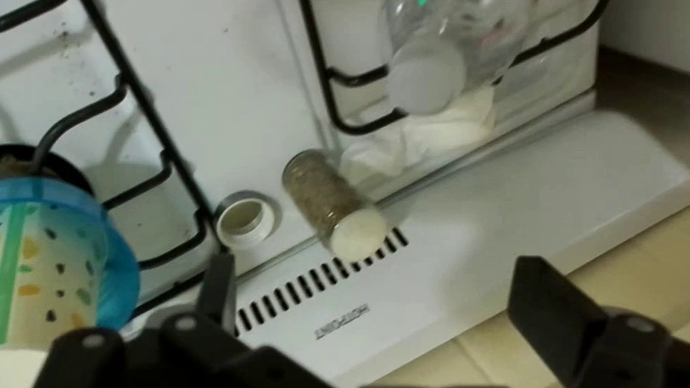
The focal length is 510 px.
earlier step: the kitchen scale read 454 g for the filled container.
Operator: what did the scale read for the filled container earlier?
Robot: it read 454 g.
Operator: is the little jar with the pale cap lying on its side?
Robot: yes, it is
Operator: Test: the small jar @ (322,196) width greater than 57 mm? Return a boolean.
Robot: False
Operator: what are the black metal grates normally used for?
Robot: holding pots and pans over burners
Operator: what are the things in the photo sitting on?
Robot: they're on top of a white stove.
